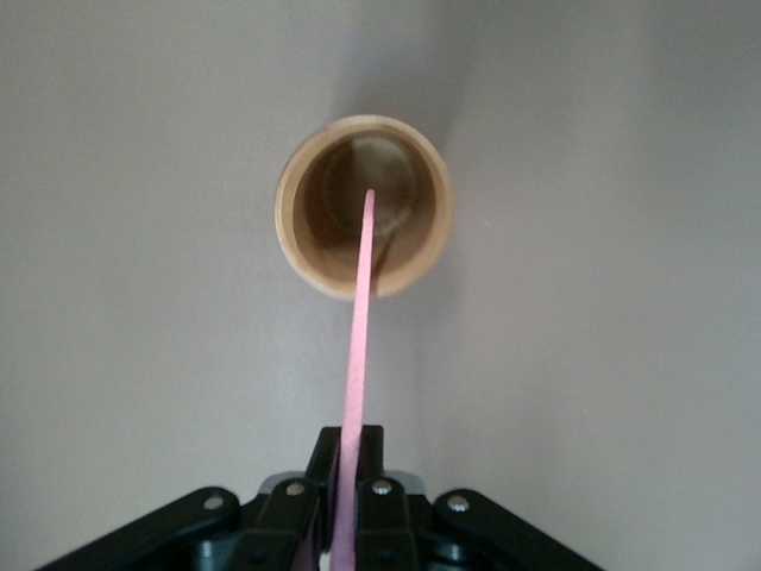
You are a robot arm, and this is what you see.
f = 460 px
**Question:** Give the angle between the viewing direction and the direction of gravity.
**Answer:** Around 17 degrees.

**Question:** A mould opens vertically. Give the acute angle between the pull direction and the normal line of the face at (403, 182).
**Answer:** Around 6 degrees.

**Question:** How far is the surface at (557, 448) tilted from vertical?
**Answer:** Around 90 degrees.

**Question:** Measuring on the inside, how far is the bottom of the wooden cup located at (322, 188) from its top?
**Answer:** Around 117 millimetres.

